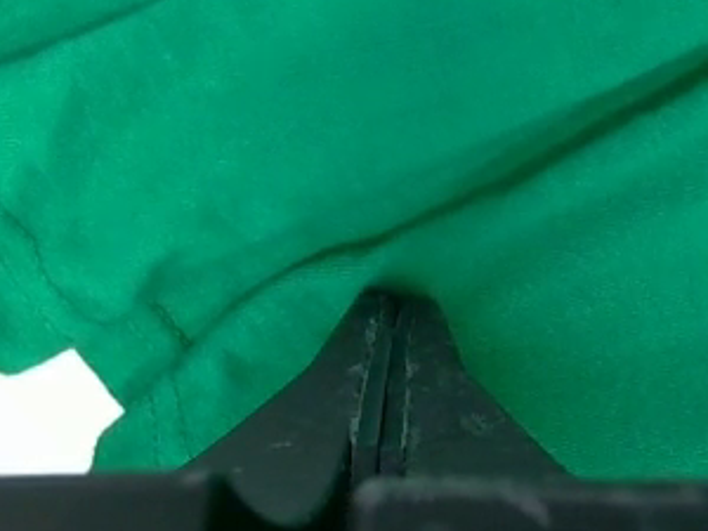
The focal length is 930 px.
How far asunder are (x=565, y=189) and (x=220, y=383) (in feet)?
0.211

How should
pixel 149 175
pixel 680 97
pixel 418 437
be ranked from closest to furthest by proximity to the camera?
pixel 418 437
pixel 680 97
pixel 149 175

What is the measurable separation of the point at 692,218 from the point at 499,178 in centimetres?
2.7

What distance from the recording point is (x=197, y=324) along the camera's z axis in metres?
0.150

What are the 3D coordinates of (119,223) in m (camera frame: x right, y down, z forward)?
(-0.035, -0.007, 0.141)

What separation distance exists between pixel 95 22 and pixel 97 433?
88mm

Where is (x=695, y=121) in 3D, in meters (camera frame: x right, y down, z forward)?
(0.044, -0.018, 0.115)

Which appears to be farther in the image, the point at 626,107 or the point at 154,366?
the point at 154,366

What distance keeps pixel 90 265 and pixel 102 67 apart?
0.032 m

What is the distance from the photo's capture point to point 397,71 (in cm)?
12.0

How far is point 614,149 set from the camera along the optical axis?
0.388ft

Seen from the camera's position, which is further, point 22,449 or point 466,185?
point 22,449

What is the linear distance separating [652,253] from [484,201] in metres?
0.024

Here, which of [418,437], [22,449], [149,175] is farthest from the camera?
[22,449]

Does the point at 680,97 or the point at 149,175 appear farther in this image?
the point at 149,175

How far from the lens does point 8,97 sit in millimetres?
136

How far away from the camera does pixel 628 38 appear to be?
11.1 centimetres

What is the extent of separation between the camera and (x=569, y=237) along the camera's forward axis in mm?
125

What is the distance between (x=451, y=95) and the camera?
11.9 cm

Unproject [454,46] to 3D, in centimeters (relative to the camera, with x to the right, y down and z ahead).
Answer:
(1.3, -2.8, 11.7)

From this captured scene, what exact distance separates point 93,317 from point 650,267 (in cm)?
8.6

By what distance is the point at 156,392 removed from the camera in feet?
0.517

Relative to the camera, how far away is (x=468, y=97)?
11.9 centimetres
